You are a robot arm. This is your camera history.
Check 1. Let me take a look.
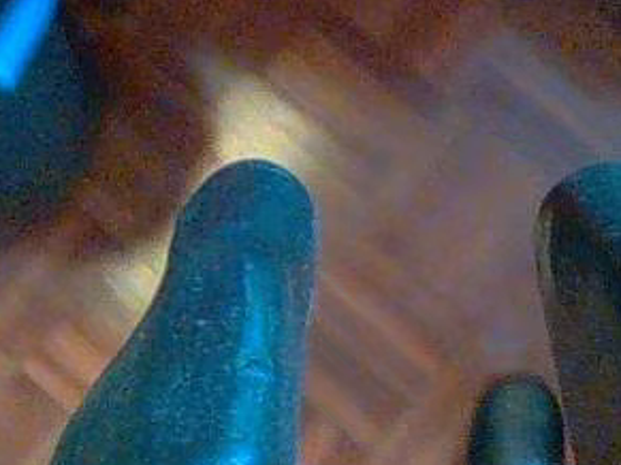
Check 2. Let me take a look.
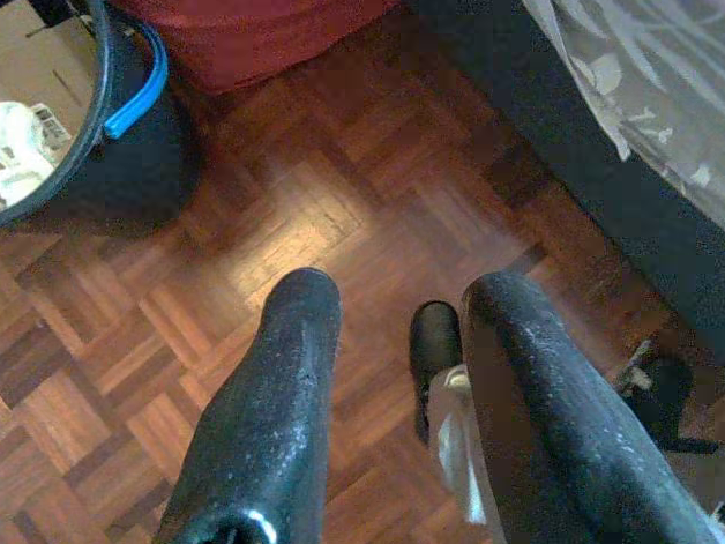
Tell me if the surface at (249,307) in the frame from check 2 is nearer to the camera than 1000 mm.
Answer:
yes
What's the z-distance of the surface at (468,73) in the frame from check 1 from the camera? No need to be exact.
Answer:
around 659 mm
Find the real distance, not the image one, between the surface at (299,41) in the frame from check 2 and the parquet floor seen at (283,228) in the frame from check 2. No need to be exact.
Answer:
around 252 mm
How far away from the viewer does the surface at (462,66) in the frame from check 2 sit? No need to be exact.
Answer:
around 651 mm
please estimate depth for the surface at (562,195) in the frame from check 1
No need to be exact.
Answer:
around 96 mm
